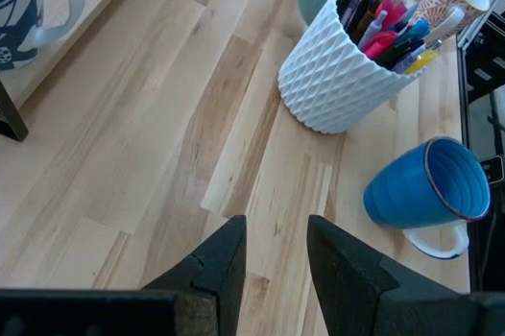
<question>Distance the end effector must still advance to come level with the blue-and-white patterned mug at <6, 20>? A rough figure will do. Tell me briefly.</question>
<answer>Close to 11 centimetres.</answer>
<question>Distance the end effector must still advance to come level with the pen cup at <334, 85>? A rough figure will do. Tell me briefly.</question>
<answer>Close to 23 centimetres.</answer>
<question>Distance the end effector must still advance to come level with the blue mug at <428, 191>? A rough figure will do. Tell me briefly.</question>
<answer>Close to 17 centimetres.</answer>
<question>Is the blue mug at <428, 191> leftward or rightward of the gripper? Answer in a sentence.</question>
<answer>It's right for the blue mug at <428, 191>.</answer>
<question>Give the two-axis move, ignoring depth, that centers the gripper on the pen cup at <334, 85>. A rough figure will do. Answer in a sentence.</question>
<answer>That's 7 centimetres to the right and 3 centimetres up.</answer>
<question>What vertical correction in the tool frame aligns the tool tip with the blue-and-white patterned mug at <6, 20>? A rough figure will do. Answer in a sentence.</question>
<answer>Nudge it 8 centimetres up.</answer>
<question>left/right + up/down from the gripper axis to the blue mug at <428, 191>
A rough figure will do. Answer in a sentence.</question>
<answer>Aligning the claw with the blue mug at <428, 191> in the gripper's frame takes 15 centimetres to the right and 6 centimetres down.</answer>
